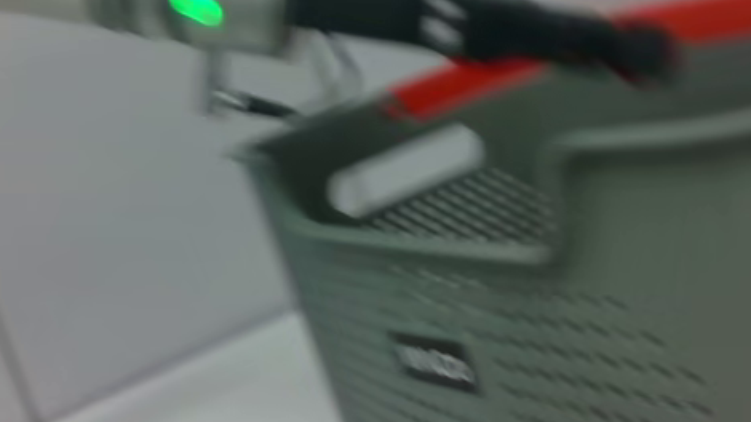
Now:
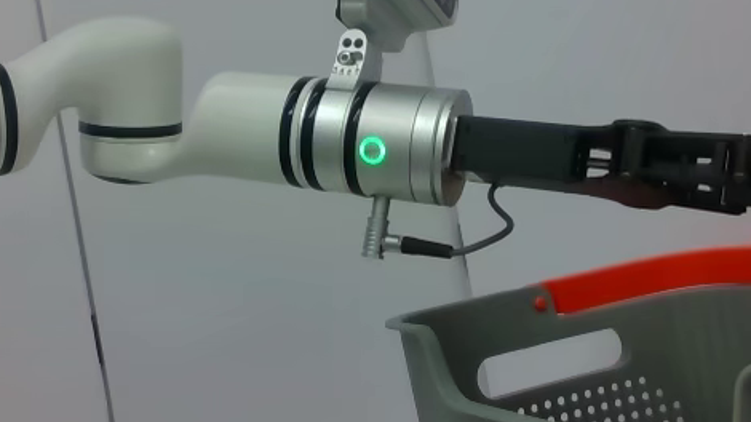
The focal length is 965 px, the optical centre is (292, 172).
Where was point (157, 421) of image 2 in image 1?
[31, 288]
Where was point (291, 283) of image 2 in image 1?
[150, 128]
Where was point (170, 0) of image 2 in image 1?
out of view
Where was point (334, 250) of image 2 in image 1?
[190, 86]
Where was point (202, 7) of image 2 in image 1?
out of view
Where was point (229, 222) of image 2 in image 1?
[72, 74]
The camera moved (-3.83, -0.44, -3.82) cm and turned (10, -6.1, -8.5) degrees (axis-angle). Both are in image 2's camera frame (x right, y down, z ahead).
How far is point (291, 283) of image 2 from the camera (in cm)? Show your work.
Same point in image 1: (150, 128)
Lens distortion: small
Corrected for the turn = (150, 128) rotated by (-10, 6.1, 8.5) degrees = (249, 283)
Disparity in x = 249 - 291 = -42 px
Pixels from centre = 249 - 292 = -43 px
Depth = (focal length * move right - pixels from centre * move ahead) / disparity = (965 * (-3.83) - (-43) * (-3.82)) / (-42) = (-3695.95 - 164.26) / (-42) = -3860.21 / (-42) = 91.9 cm
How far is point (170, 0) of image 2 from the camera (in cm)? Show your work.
Same point in image 1: out of view, so can't triangulate
Estimated depth ~ 90.8 cm
